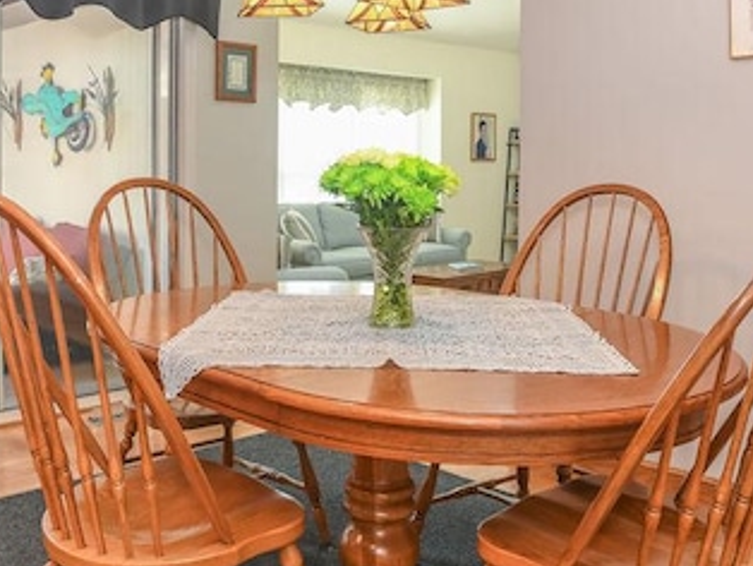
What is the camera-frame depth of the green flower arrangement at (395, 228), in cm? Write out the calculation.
Edge pixels: (387, 150), (387, 329)
Actual span parallel to the image plane ≈ 35.4 cm
Span in the image = 329 - 150 = 179 px
Focal length ≈ 900 px
Distance = focal length × actual span / span in the image = 900 × 35.4 / 179 = 178.0 cm
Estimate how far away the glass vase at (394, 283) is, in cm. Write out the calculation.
Edge pixels: (394, 226), (394, 329)
Actual span parallel to the image plane ≈ 21.4 cm
Span in the image = 329 - 226 = 103 px
Distance = focal length × actual span / span in the image = 900 × 21.4 / 103 = 187.0 cm
